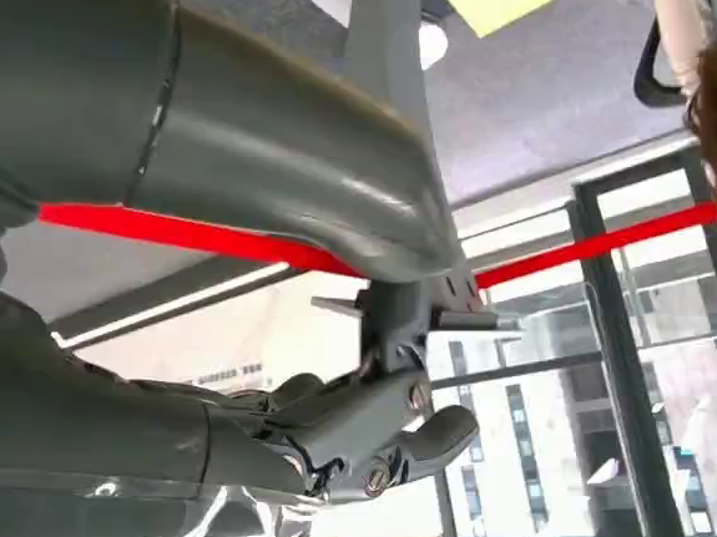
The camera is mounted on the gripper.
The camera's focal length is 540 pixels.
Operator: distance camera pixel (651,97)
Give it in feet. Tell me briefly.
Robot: About 3.2 ft.
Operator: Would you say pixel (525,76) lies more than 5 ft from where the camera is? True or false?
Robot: true
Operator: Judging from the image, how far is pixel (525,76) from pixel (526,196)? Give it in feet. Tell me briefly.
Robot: Just about 4.7 ft.
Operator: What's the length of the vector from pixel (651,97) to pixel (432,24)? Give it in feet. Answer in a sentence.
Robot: That's roughly 3.6 ft.
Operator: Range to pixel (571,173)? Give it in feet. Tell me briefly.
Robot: About 11.1 ft from the camera.
